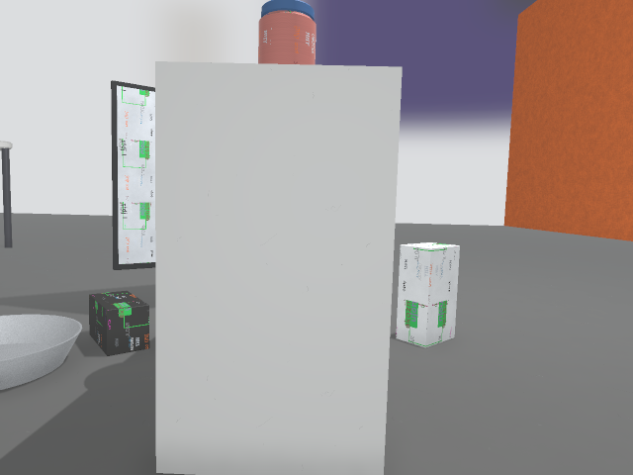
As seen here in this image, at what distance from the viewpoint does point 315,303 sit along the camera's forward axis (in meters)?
0.376

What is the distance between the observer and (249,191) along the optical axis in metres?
0.369

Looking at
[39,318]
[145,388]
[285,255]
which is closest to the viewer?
[285,255]

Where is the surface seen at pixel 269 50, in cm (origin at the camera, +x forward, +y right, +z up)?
(57.0, -6.2, 24.5)

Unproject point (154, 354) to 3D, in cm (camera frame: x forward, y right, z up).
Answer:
(68.4, -25.5, -18.5)

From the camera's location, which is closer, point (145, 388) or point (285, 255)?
point (285, 255)

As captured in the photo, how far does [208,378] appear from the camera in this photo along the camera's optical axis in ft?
1.261

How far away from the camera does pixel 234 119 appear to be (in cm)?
36.4

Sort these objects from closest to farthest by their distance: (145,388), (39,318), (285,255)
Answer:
(285,255)
(145,388)
(39,318)

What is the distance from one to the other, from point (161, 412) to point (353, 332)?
0.186 m

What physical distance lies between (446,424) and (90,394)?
43.4 centimetres

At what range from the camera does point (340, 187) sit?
1.203 ft

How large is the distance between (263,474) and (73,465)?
0.177 m

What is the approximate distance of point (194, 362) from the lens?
383 mm

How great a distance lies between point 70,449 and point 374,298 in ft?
1.093

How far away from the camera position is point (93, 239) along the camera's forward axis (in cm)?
232.8

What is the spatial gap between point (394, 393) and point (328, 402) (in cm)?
21.8

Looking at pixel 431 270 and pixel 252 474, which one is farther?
pixel 431 270

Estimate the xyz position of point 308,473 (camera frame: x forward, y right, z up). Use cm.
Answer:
(38.9, -0.8, -21.2)

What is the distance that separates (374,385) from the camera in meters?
0.381

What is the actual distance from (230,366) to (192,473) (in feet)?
0.349

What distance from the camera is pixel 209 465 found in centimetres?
39.1
